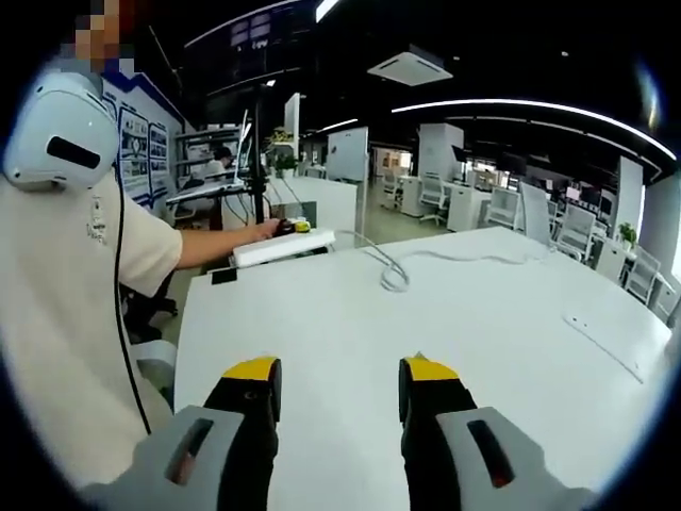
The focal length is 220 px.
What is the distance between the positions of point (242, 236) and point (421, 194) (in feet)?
12.650

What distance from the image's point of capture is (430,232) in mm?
3326

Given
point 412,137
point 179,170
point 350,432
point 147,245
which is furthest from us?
point 412,137

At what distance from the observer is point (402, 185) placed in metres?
4.252

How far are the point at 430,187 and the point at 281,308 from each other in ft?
13.064

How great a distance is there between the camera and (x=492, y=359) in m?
0.208

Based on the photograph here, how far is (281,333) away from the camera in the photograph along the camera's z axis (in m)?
0.260

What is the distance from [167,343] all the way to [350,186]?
1.878m

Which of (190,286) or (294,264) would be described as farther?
(294,264)

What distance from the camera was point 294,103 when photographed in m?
2.662

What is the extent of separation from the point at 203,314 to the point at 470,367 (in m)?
0.360

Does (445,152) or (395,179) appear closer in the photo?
(395,179)

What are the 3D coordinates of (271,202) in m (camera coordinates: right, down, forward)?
(-0.559, -0.464, 1.748)

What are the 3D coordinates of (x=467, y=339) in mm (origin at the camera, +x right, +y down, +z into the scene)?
(168, 105, 247)

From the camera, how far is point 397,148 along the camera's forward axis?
5332 millimetres

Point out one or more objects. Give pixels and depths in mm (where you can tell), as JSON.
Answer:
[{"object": "beige shirt", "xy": [75, 309]}, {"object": "cable", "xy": [396, 276]}, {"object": "white table", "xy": [351, 331], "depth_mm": 270}, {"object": "flat white strip", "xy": [601, 343]}]

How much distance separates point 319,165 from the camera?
6.035 meters

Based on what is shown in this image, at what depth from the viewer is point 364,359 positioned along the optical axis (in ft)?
0.746
